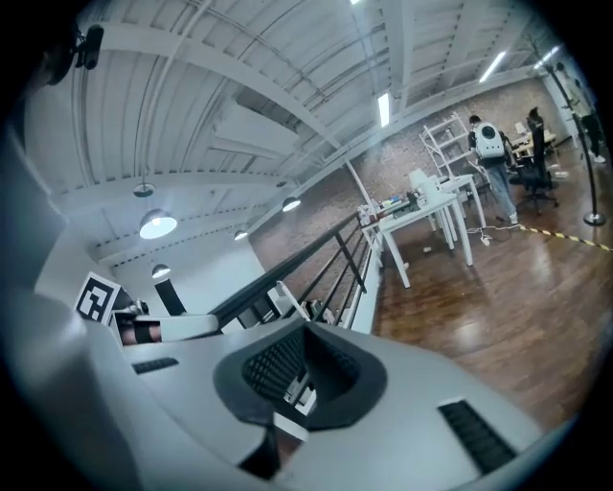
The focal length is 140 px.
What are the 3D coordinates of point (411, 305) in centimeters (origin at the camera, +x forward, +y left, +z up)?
(113.5, -99.5, -59.3)

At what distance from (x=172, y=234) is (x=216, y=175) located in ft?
6.578

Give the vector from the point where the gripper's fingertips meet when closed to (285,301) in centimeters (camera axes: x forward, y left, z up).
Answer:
(638.6, 97.8, -270.9)

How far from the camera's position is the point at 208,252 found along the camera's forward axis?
16.113ft

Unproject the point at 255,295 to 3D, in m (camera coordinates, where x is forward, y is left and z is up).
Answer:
(0.585, 0.223, -0.229)

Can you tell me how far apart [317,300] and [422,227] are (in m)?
4.416

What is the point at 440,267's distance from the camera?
130.2 cm

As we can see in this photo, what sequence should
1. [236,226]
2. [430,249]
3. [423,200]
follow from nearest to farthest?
1. [423,200]
2. [430,249]
3. [236,226]

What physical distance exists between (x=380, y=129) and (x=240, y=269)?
22.865 feet

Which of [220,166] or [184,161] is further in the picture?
[220,166]

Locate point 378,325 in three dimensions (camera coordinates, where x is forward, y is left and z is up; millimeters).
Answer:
(1154, -669, -767)

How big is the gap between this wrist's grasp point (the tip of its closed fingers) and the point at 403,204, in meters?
1.648

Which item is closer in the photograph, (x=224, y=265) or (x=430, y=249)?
(x=430, y=249)

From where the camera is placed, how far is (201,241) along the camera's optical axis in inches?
189.19

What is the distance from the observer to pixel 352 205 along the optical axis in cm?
416.2

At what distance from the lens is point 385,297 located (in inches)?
57.95

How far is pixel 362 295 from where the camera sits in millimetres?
1470

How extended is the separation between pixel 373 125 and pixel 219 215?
5180 mm

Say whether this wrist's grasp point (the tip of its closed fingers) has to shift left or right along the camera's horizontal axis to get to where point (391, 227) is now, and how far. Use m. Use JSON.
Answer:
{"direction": "right", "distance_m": 0.827}

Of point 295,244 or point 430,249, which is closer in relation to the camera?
point 430,249

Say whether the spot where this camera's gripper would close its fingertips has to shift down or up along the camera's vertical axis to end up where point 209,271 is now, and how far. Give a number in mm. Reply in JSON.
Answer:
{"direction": "down", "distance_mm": 1019}

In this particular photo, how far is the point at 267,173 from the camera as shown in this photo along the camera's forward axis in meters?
3.558

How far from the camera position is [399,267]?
136.4 cm

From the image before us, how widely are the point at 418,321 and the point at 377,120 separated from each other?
14.900 ft

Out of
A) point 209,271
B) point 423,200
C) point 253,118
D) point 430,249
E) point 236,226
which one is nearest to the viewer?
point 423,200

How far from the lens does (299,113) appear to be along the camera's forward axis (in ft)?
5.742

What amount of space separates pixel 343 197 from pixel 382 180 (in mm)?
1237
